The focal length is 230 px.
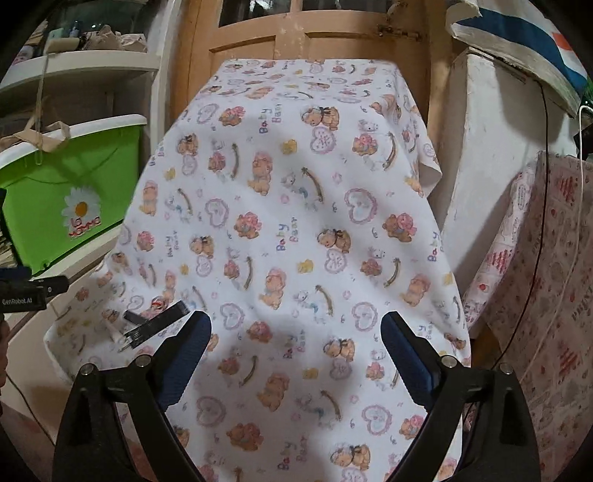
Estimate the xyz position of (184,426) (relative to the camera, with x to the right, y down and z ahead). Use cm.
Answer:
(-10.8, 16.9, 14.9)

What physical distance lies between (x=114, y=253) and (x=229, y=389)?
10.73 inches

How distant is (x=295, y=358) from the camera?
240 mm

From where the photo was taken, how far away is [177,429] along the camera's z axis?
5.67 inches

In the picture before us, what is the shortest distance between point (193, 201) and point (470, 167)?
44.6cm

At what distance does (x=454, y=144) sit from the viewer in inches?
12.45

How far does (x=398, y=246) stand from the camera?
0.216 meters

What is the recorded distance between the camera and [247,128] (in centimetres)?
21.7

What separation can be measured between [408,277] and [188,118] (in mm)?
330

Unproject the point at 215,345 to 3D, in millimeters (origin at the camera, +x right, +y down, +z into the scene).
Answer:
(-98, 116, 246)

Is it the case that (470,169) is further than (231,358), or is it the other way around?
(470,169)

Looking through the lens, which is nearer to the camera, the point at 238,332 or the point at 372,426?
the point at 372,426

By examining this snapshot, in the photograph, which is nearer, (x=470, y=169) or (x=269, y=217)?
(x=269, y=217)

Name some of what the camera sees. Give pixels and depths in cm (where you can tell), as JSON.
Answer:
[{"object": "green bin", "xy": [70, 193]}, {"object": "cloth", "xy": [297, 208], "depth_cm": 24.4}, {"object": "white stick", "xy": [113, 334], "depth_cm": 22.2}]

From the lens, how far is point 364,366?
22.8 cm

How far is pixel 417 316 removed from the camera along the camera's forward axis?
0.245 m

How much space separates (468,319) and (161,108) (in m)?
0.812

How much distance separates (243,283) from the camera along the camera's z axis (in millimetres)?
267
